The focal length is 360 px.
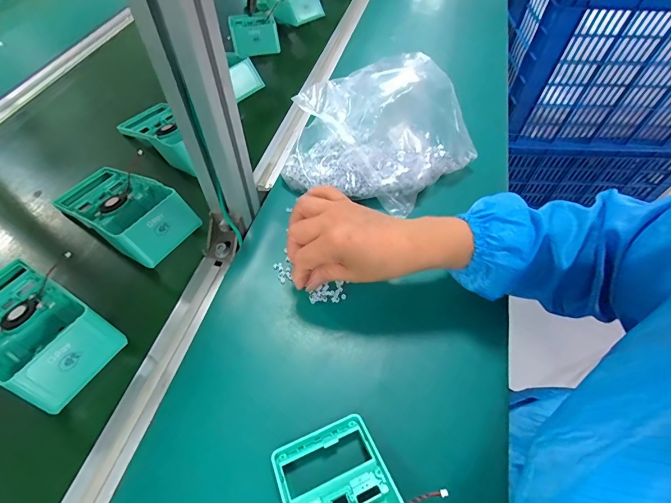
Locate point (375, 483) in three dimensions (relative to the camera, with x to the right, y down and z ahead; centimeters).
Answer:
(3.0, 17.6, 27.4)

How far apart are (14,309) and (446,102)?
1.733 ft

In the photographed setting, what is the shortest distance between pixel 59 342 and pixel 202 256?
0.151m

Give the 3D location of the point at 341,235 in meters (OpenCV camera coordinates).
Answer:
(0.006, -0.014, 0.308)

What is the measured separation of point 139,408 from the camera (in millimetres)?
320

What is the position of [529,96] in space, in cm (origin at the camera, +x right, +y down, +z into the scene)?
(52.0, -41.7, 97.1)

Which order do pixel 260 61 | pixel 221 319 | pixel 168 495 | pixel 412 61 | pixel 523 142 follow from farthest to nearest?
1. pixel 523 142
2. pixel 260 61
3. pixel 412 61
4. pixel 221 319
5. pixel 168 495

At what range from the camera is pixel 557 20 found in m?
0.799

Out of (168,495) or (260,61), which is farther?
(260,61)

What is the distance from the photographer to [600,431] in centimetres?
19.5

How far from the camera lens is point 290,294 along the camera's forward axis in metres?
0.381

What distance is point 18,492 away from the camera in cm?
29.3

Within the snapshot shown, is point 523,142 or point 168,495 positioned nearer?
point 168,495

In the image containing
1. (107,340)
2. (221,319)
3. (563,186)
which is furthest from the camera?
(563,186)

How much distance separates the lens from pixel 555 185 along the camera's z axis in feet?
3.921

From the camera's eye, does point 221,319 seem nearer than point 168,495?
No

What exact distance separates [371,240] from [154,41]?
21.8cm

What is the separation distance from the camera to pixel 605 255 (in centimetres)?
31.6

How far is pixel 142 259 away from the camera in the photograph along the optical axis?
0.379 m

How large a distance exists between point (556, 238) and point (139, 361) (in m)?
0.397

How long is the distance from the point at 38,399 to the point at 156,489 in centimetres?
12.1

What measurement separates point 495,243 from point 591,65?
35.41 inches

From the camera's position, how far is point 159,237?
38.4cm
